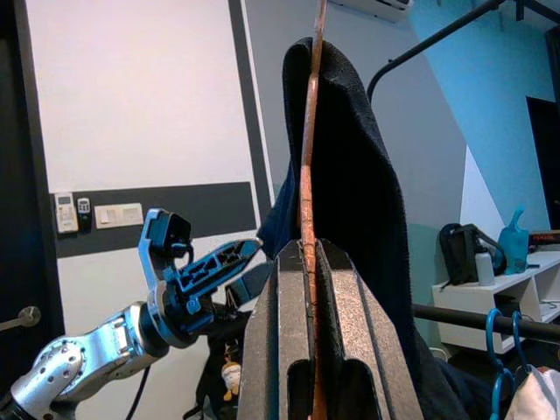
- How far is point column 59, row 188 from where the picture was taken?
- 40.6 inches
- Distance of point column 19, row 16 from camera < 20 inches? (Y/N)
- N
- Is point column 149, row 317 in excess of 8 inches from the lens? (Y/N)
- Y
